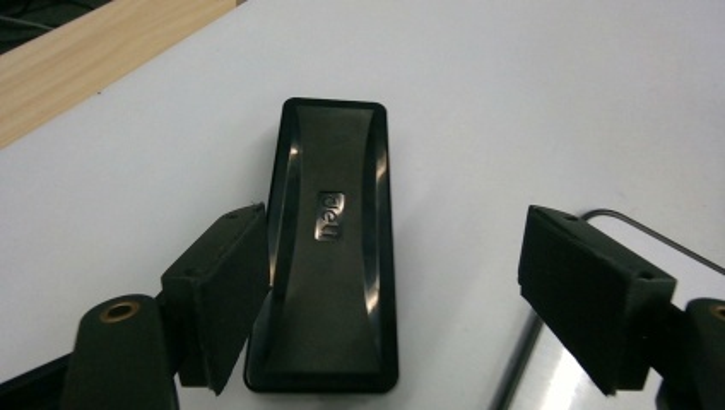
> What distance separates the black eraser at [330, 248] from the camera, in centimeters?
14.3
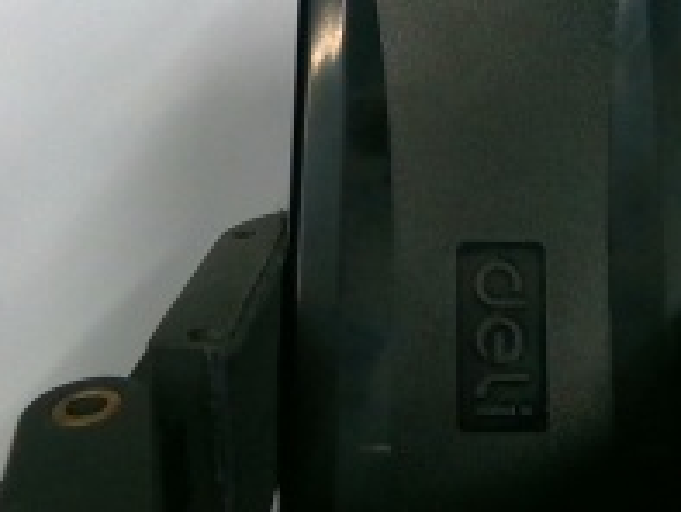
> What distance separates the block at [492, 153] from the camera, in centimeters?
7.8
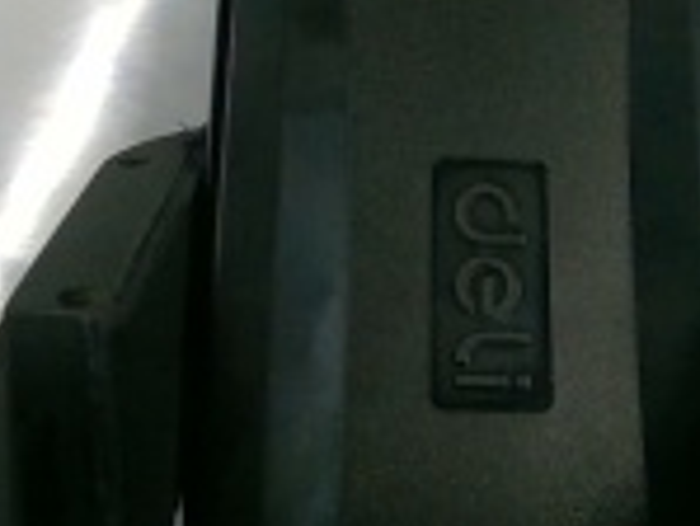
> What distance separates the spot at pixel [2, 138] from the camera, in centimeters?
12.2
